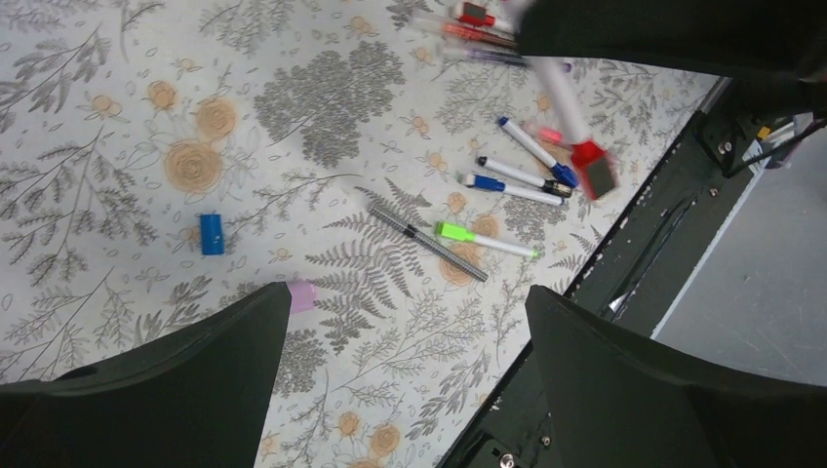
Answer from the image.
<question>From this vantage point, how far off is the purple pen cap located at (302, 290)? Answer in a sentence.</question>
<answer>From the look of it, the purple pen cap located at (302, 290) is 13.1 inches from the camera.</answer>
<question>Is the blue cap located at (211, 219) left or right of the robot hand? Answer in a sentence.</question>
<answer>To grasp the blue cap located at (211, 219), the jaws have to slide left.</answer>
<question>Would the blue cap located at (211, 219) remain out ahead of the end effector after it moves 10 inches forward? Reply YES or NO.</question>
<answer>NO</answer>
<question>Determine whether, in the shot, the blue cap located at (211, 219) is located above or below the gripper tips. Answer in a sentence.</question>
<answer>The blue cap located at (211, 219) appears above the gripper tips in the shot.</answer>
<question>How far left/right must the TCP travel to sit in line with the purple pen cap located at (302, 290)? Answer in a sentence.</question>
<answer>I need to move sideways to line up with the purple pen cap located at (302, 290), and the move is 3.4 inches left.</answer>
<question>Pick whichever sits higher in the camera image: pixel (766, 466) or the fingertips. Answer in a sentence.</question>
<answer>The fingertips are higher in the camera image.</answer>
